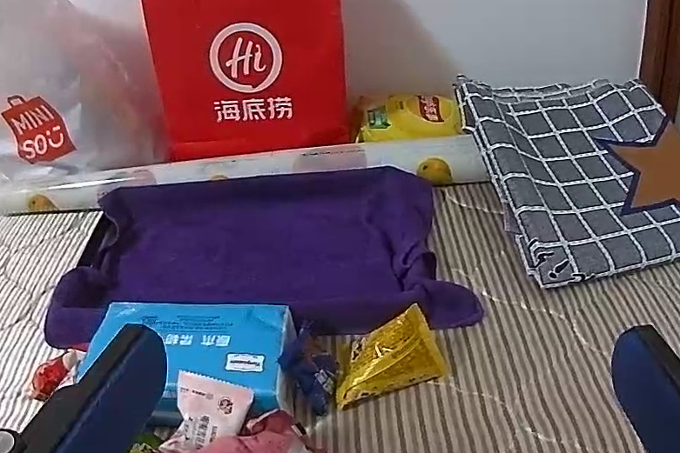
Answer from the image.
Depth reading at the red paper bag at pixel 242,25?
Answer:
56.2 cm
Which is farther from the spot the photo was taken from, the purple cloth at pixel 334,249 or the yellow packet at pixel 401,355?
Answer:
the purple cloth
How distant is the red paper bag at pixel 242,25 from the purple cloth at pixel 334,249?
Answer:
26.5 cm
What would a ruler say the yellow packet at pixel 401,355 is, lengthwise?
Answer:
7.0 cm
